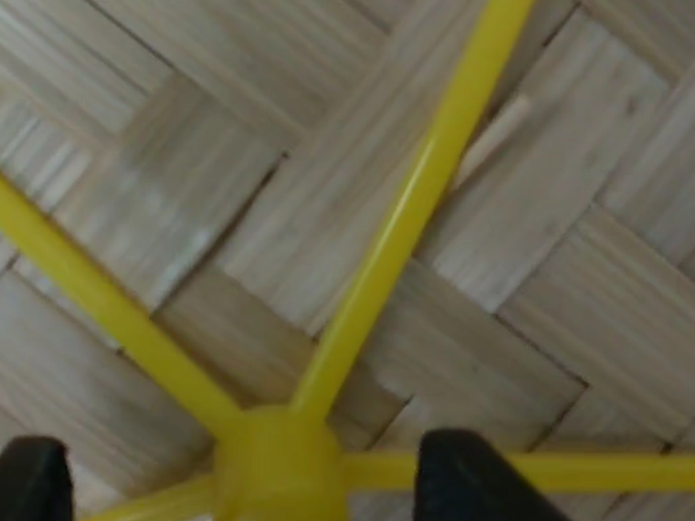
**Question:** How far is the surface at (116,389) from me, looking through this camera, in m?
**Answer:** Around 0.131 m.

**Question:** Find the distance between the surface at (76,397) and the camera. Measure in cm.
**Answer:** The depth is 13.1 cm.

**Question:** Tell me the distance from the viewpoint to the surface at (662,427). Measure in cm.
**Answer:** Estimated at 14.3 cm.

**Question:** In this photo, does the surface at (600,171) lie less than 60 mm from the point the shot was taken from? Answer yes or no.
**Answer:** No

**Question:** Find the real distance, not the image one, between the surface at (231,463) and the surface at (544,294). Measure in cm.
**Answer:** That's roughly 3.9 cm.

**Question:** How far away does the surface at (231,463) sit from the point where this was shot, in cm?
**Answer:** It's 12.6 cm away.

